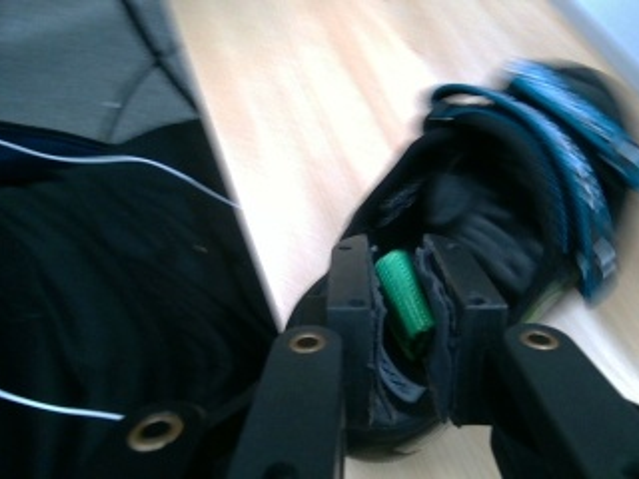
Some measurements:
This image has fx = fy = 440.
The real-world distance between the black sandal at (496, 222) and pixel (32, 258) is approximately 10.6 inches.
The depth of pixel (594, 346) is 6.6 inches.
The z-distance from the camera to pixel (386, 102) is 9.2 inches.
